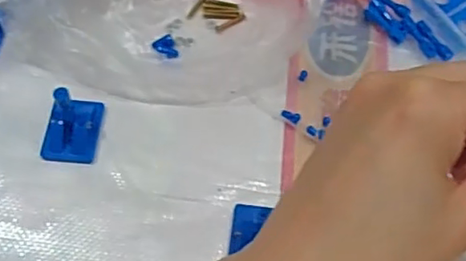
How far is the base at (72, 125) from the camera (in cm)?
37.4
